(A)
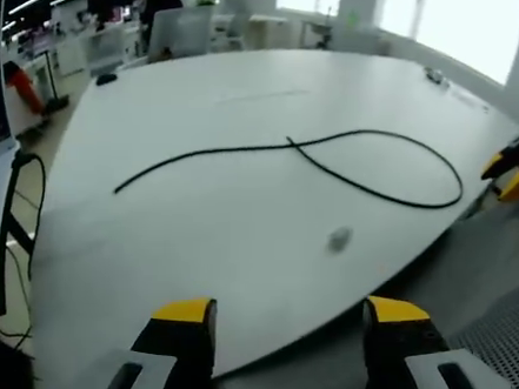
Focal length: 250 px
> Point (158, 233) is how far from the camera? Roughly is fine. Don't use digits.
Thirteen inches.
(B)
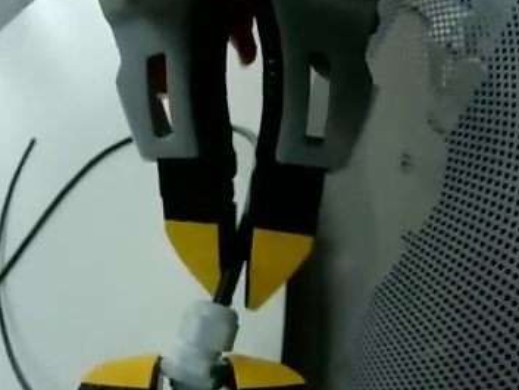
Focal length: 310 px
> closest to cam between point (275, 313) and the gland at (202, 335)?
The gland at (202, 335).
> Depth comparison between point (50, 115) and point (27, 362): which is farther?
Point (50, 115).
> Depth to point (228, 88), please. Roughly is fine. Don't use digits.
Thirteen inches.
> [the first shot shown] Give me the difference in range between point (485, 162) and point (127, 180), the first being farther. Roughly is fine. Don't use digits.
Five inches.
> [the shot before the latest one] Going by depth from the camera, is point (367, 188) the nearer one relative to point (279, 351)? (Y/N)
N.
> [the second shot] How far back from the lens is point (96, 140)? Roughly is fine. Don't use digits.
Twelve inches.
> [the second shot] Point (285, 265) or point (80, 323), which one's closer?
Point (285, 265).
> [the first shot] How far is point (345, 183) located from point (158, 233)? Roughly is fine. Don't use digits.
Twelve inches.
